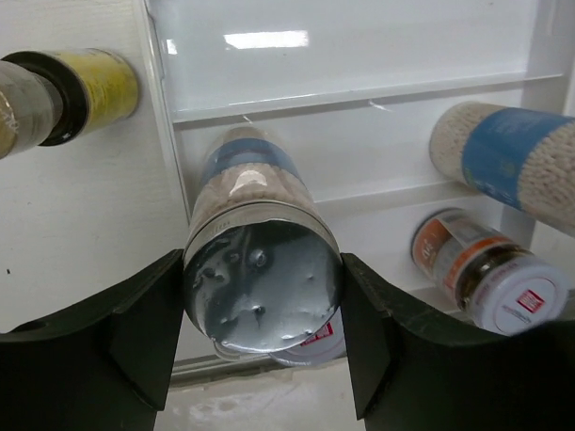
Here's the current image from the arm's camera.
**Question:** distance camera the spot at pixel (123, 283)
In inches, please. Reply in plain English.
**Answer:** The range from the camera to the spot at pixel (123, 283) is 4.1 in.

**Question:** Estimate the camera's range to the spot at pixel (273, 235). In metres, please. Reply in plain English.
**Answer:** The estimated depth of the spot at pixel (273, 235) from the camera is 0.124 m.

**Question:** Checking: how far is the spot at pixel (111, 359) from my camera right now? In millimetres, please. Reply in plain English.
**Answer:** The depth of the spot at pixel (111, 359) is 80 mm.

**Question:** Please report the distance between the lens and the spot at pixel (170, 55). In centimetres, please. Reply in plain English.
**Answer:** The range from the camera to the spot at pixel (170, 55) is 22.9 cm.

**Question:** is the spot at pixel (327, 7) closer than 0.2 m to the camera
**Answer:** no

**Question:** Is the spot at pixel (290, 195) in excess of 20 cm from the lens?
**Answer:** no

